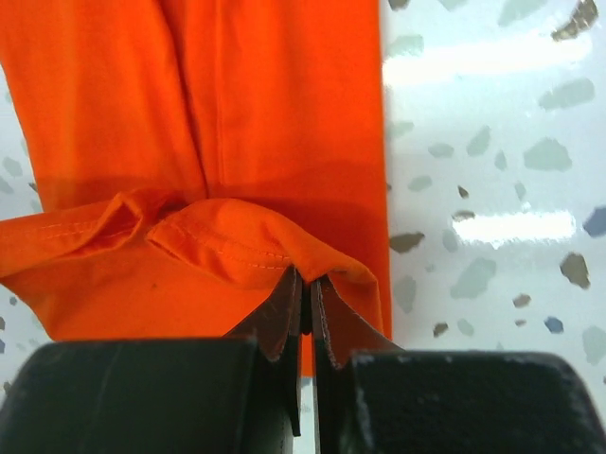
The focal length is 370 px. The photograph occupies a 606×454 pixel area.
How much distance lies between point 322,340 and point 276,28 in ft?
0.51

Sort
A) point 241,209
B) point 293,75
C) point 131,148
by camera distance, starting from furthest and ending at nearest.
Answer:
point 131,148 → point 293,75 → point 241,209

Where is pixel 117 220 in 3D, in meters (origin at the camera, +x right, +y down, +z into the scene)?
(-0.088, -0.006, 0.170)

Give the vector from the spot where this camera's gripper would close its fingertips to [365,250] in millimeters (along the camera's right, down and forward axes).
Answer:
(29, -9, 40)

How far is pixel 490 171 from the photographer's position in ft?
0.58

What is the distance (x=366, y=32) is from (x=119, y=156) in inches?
5.95

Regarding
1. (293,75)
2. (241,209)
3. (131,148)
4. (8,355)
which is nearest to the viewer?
(241,209)

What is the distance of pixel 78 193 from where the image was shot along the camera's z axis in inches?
8.87

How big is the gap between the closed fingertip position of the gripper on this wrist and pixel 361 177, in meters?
0.06

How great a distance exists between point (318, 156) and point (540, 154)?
0.338 ft

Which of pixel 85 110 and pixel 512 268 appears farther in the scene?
pixel 85 110

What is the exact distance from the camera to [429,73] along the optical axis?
0.17 m

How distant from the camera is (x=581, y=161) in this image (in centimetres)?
16.7

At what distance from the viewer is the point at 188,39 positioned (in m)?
0.19

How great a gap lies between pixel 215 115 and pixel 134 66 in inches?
2.05

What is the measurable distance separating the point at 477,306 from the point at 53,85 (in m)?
0.27

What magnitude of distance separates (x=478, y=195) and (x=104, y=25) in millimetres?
213

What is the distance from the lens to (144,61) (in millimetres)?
194

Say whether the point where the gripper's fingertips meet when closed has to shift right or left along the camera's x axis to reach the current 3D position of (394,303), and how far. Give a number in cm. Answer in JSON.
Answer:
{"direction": "right", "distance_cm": 4.8}

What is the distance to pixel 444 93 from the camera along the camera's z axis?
0.566ft

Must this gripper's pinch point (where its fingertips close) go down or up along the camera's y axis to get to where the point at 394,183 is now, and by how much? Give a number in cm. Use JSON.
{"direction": "up", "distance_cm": 4.3}

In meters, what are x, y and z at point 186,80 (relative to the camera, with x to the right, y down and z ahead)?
(-0.065, -0.080, 0.194)

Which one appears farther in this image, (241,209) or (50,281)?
(50,281)

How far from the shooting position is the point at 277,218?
147mm

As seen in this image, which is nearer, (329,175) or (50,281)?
(329,175)

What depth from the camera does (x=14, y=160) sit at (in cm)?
24.5

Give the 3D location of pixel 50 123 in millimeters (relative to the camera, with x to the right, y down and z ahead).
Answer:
(-156, -66, 221)
